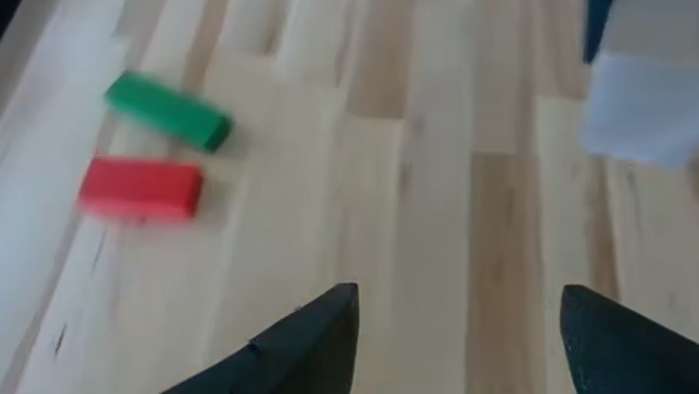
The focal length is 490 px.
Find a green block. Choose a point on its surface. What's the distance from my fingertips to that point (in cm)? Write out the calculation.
Where the fingertips would meet: at (468, 309), depth ≈ 11.0 cm
Green block: at (183, 116), depth ≈ 29.4 cm
Ahead = object depth - fingertip depth = 29.4 - 11.0 = 18.4 cm
Right of the fingertips ≈ -15.7 cm
Down from the fingertips ≈ -8.5 cm
Total distance = √(ahead² + right² + down²) = √(18.4² + (-15.7)² + (-8.5)²) = 25.6 cm
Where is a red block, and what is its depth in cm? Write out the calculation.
Location: (136, 189)
Edge pixels: (83, 184), (198, 193)
Size in the image = √((198 - 83)² + (193 - 184)²) = 115 px
Physical size ≈ 6.3 cm
Distance = focal length × physical size / size in the image = 490 × 6.3 / 115 = 26.8 cm
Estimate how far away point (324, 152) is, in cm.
30.5
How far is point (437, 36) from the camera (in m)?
0.350
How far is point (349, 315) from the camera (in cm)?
9.2
